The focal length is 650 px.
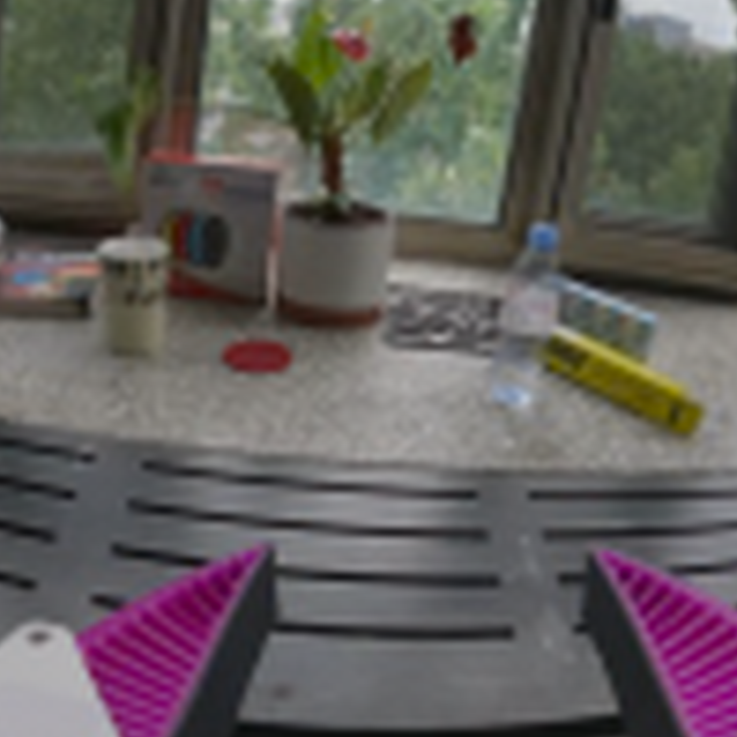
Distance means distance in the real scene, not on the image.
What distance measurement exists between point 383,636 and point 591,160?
98.9 centimetres

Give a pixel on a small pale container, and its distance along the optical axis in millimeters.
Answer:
[137, 301], 755 millimeters

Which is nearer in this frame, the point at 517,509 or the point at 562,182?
the point at 517,509

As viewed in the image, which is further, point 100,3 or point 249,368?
point 100,3

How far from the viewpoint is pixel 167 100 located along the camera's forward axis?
109.4cm

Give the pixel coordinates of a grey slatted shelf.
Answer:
[420,487]

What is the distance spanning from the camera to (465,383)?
32.40 inches

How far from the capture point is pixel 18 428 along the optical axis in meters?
0.60

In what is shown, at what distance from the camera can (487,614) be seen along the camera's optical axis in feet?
1.55

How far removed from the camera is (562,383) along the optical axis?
854mm

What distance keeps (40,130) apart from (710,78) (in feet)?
4.59

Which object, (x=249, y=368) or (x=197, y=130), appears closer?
(x=249, y=368)

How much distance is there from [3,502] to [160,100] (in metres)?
0.82

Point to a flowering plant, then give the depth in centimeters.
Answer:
(331,241), 87.2 centimeters

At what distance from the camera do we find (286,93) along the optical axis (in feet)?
2.70

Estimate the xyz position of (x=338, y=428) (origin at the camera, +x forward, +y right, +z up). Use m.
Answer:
(0.695, -0.032, -0.064)

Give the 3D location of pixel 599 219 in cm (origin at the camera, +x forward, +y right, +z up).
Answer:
(124.9, 47.0, 30.1)

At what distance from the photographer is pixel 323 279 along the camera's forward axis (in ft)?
2.94

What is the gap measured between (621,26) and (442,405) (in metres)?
0.87

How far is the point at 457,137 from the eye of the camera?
4.026ft
